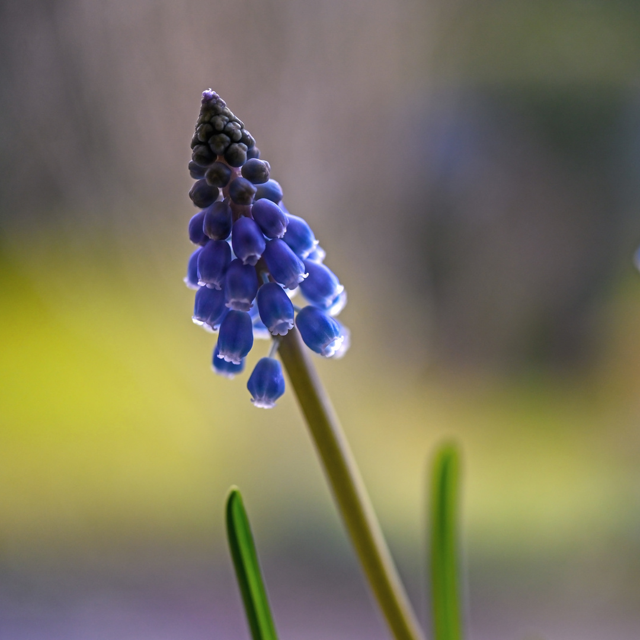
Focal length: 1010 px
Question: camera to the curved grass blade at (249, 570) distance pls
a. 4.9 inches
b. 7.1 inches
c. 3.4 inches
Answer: a

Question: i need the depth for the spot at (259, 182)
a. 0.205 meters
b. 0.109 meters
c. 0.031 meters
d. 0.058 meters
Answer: b

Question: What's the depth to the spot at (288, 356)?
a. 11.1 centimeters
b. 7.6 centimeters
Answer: a

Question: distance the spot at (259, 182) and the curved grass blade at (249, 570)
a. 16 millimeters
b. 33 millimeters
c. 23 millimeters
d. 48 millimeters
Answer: d

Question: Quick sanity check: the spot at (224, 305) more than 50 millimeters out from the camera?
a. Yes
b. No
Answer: a

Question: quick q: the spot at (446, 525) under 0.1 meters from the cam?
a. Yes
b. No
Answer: b

